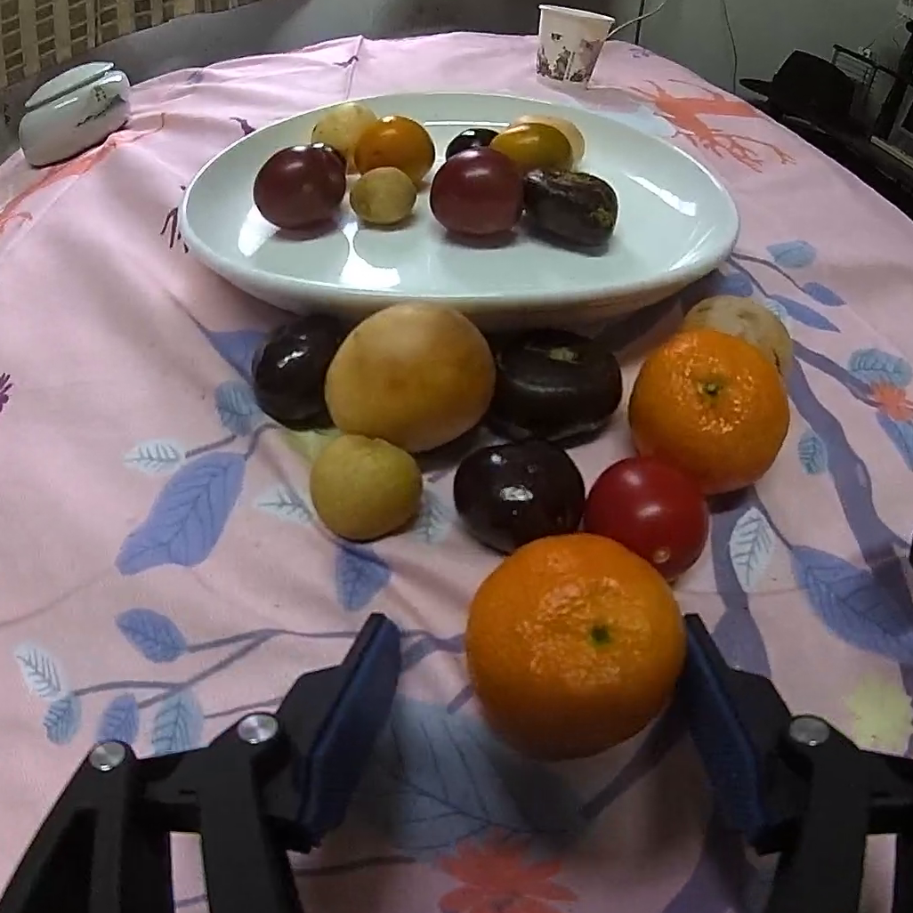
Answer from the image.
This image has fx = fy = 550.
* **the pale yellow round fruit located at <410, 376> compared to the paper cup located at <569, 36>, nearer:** pale yellow round fruit
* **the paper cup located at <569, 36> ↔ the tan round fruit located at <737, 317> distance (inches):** 16
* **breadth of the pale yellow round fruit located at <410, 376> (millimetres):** 41
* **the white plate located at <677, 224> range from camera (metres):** 0.24
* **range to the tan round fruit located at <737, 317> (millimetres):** 165
